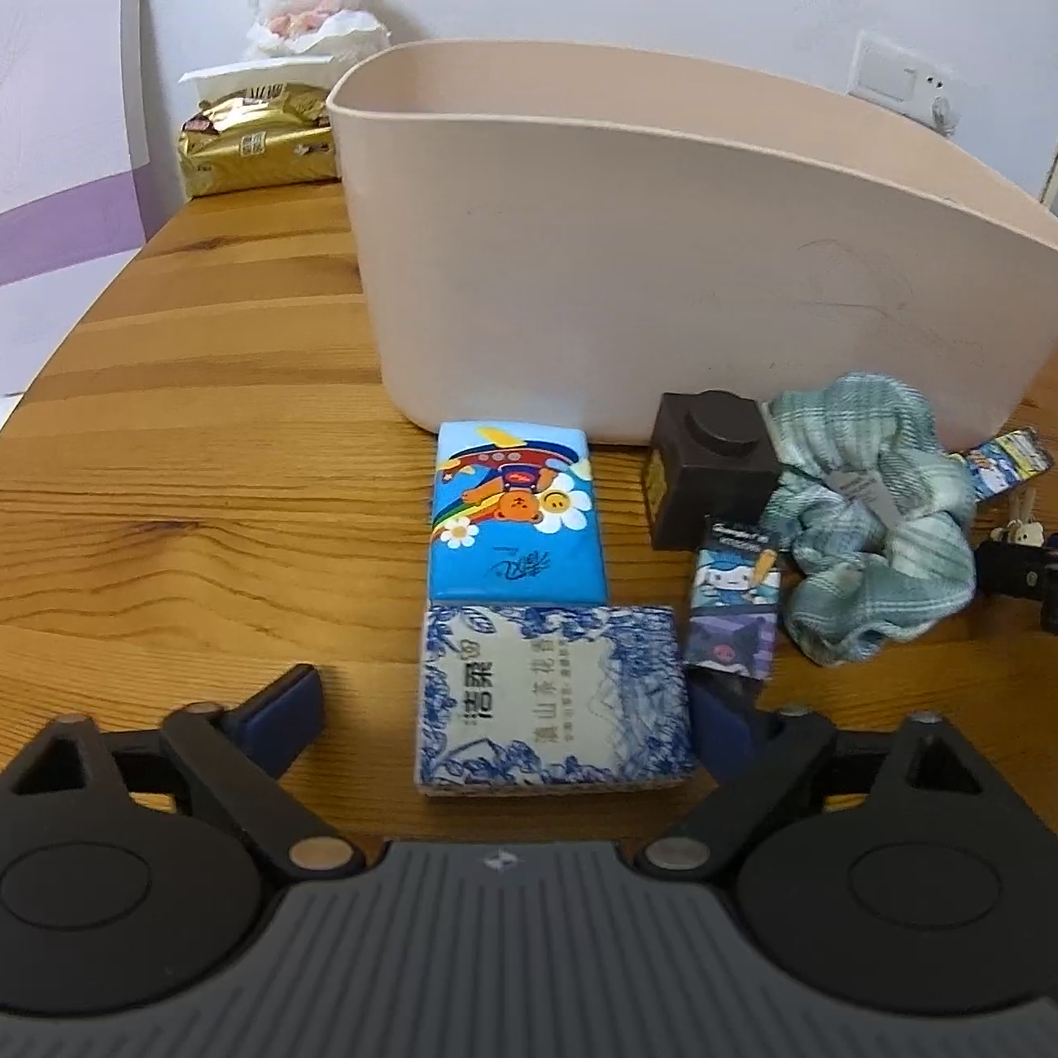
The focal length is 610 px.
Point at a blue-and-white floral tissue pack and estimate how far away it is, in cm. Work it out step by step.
Position in the image: (533, 699)
Edges: (420, 699), (686, 699)
Size in pixels = 686 - 420 = 266 px
True size ≈ 6.2 cm
Distance = focal length * true size / size in pixels = 610 * 6.2 / 266 = 14.2 cm
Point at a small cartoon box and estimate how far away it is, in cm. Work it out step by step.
Position in the image: (515, 519)
Edges: (432, 510), (596, 515)
Size in pixels = sqrt((596 - 432)^2 + (515 - 510)^2) = 164 px
True size ≈ 4.6 cm
Distance = focal length * true size / size in pixels = 610 * 4.6 / 164 = 17.1 cm
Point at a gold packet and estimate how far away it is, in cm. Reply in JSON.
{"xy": [262, 137], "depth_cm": 35.7}
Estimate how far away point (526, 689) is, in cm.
13.5
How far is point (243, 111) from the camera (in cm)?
35.3
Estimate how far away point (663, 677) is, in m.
0.138
